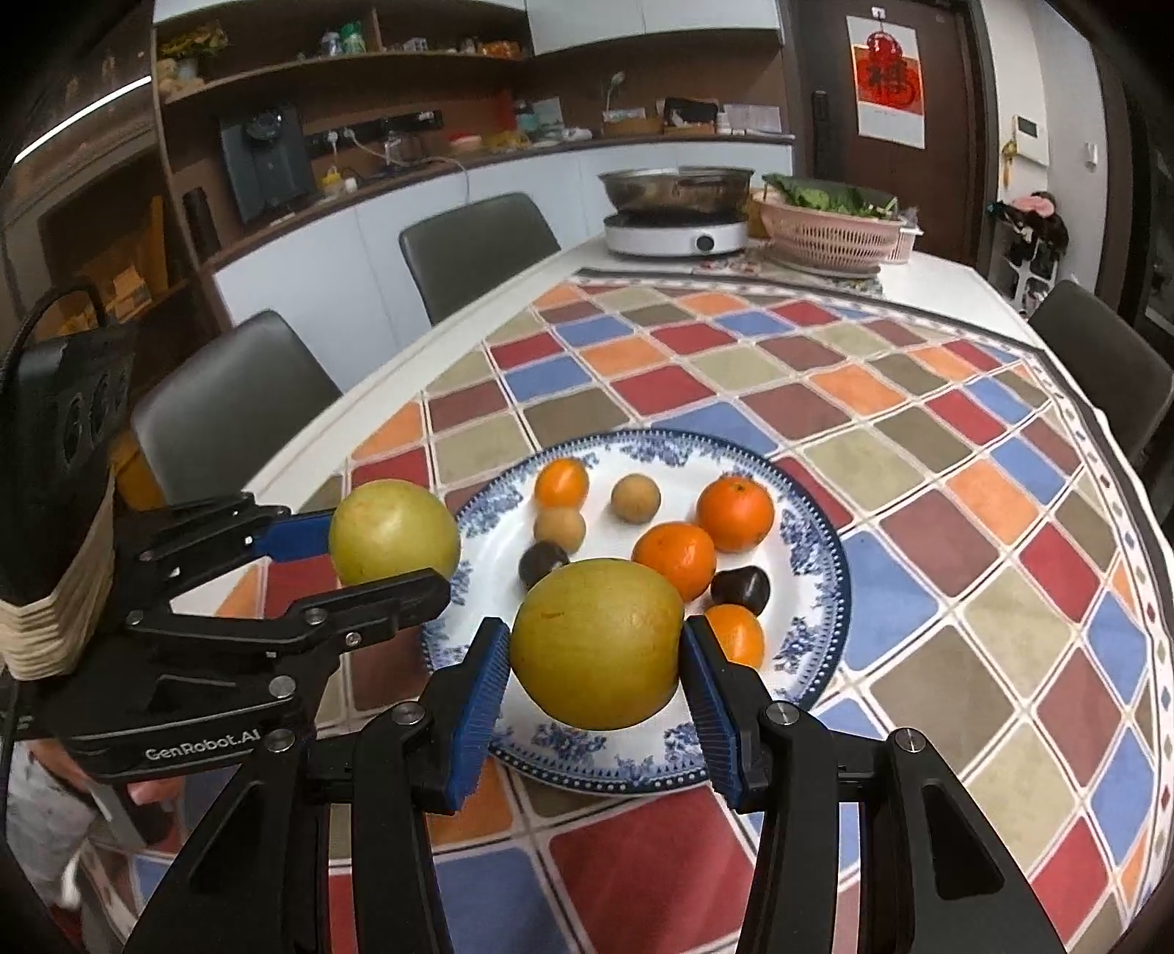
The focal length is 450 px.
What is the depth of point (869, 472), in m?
0.259
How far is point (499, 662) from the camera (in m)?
0.105
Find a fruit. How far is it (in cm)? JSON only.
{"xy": [596, 630], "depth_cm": 10.2}
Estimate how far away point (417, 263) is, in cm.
68.7
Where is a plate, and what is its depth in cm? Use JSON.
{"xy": [805, 617], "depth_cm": 18.7}
